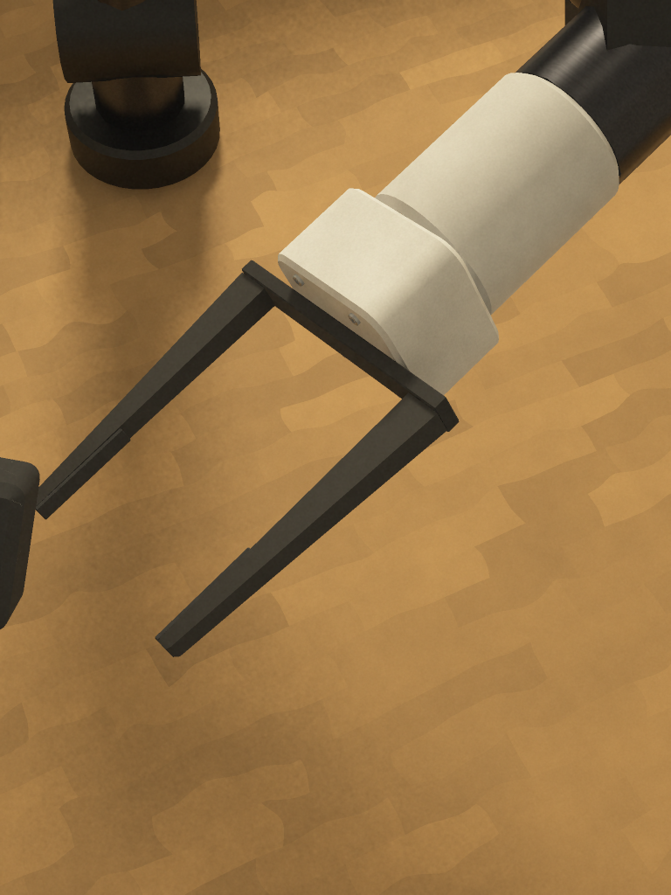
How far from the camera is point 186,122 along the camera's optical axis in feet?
3.213

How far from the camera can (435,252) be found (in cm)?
53.5

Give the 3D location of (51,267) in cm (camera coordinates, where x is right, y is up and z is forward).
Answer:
(-17.7, 11.2, 95.9)

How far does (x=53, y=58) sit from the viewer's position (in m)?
1.060

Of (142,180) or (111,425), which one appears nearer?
(111,425)

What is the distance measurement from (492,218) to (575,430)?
1.194 feet

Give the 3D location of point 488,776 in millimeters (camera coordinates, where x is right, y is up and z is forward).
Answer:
(78, -166, 779)

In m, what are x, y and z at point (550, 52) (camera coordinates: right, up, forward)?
(0.080, 0.147, 0.571)

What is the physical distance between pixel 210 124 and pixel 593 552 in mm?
370

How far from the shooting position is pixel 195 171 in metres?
0.997

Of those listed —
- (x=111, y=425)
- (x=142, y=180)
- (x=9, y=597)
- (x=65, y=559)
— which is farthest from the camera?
(x=142, y=180)

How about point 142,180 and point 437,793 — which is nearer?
point 437,793

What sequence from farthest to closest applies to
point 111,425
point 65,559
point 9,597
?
point 65,559
point 111,425
point 9,597

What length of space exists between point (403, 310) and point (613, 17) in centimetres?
13.6

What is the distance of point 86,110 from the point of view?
0.985 m

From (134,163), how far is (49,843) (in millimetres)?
429

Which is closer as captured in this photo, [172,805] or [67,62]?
[172,805]

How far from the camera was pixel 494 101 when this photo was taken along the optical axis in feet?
1.851

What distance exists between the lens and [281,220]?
98.1 cm

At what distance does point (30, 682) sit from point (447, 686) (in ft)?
0.717

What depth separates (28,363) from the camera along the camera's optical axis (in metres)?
0.919

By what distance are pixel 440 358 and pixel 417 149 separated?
0.491 meters

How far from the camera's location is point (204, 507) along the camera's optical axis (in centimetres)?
86.5
